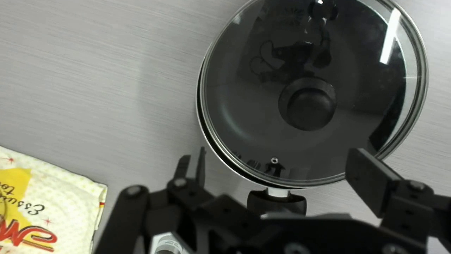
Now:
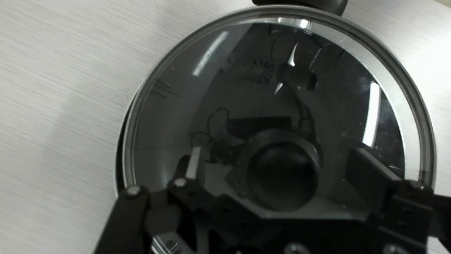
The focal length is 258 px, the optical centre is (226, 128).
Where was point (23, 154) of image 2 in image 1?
[121, 106]
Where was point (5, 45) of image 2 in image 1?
[85, 25]
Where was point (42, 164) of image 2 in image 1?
[136, 111]
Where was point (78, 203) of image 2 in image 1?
[166, 134]
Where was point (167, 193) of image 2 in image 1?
on the gripper
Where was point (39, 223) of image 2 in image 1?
[144, 149]
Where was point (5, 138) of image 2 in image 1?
[106, 96]
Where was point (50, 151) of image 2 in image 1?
[139, 101]
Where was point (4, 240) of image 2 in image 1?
[124, 161]
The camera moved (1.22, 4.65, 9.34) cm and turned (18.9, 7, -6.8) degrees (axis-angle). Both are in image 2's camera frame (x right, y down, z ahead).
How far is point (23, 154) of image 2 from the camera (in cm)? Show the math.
Match in image 1: (121, 106)
Lens distortion: small
Corrected for the turn = (121, 106) rotated by (-18.9, -7, 6.8) degrees = (78, 178)
Shift in x = 78 - 23 = 55 px
Pixels from centre = 78 - 226 = -148 px
Depth = (focal length · move right - pixels from centre · move ahead) / shift = (258 · 1.22 - (-148) · 9.34) / 55 = (314.76 - (-1382.32)) / 55 = 1697.08 / 55 = 30.9 cm
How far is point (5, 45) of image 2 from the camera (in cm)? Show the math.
Match in image 1: (85, 25)
Lens distortion: small
Corrected for the turn = (85, 25) rotated by (-18.9, -7, 6.8) degrees = (64, 94)
Shift in x = 64 - 5 = 59 px
Pixels from centre = 64 - 226 = -162 px
Depth = (focal length · move right - pixels from centre · move ahead) / shift = (258 · 1.22 - (-162) · 9.34) / 59 = (314.76 - (-1513.08)) / 59 = 1827.84 / 59 = 31.0 cm
